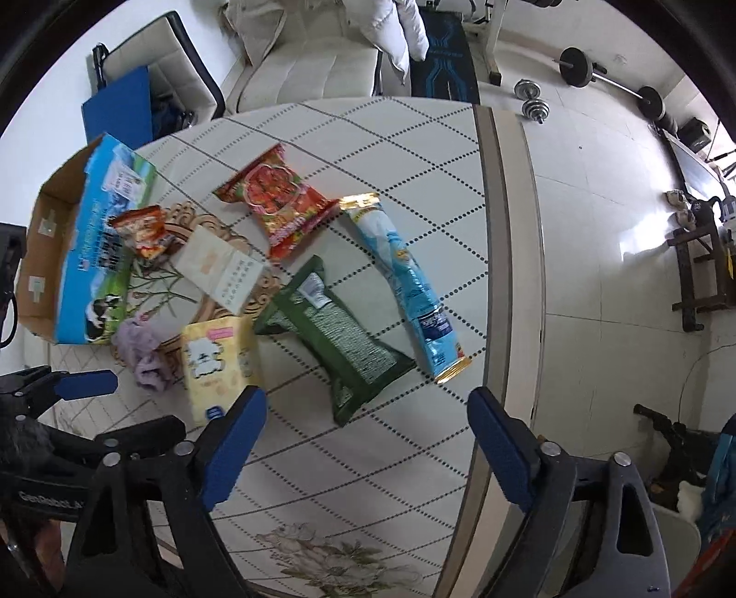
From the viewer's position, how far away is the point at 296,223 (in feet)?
0.782

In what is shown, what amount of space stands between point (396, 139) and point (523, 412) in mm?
285

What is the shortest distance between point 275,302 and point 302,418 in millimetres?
103

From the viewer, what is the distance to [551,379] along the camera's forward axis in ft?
2.825

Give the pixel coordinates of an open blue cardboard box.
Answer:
(87,249)

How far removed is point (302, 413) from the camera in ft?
0.757

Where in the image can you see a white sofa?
(313, 55)

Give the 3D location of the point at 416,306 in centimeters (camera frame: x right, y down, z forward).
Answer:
(3.8, -0.4, 22.1)

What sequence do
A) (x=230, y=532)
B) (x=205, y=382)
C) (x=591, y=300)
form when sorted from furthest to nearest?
1. (x=591, y=300)
2. (x=230, y=532)
3. (x=205, y=382)

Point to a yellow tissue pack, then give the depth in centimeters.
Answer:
(216, 364), 20.7 centimeters

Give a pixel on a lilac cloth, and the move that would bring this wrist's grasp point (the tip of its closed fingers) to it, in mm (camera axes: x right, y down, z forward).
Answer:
(142, 352), offset (-247, 8, 104)

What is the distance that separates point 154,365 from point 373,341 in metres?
0.244

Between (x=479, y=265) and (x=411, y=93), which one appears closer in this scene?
(x=479, y=265)

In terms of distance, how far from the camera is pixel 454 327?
0.732 feet

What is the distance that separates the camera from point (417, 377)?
0.734 ft

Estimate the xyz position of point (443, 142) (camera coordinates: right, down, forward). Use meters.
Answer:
(0.075, -0.168, 0.236)

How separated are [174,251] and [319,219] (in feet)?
0.579

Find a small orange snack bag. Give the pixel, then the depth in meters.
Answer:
(145, 230), 0.232 meters

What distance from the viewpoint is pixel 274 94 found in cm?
60.0

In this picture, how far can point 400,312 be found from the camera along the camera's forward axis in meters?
0.228

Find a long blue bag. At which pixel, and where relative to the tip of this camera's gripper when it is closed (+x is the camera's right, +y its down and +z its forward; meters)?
(409,285), offset (0.032, -0.057, 0.094)

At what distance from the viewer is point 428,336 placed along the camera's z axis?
22.0cm
